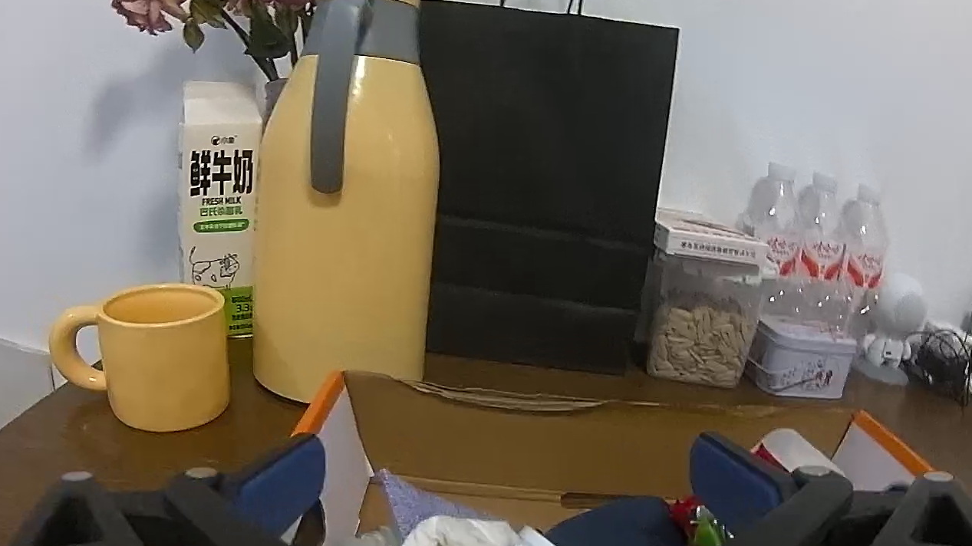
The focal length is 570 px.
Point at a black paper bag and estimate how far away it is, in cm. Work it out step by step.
Location: (551, 110)
Opposite edges: (512, 361), (550, 13)
Size in pixels = sqrt((550 - 512)^2 + (361 - 13)^2) = 350 px
Physical size: about 32.7 cm
Distance from the camera = focal length * physical size / size in pixels = 570 * 32.7 / 350 = 53.3 cm
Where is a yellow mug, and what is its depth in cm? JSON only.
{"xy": [164, 373], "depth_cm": 32.1}
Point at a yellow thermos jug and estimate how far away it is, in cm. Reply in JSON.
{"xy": [347, 186], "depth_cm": 36.1}
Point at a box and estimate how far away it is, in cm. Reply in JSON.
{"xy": [219, 135], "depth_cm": 44.0}
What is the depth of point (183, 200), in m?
0.438
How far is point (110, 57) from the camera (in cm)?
57.5
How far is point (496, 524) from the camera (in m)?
0.215
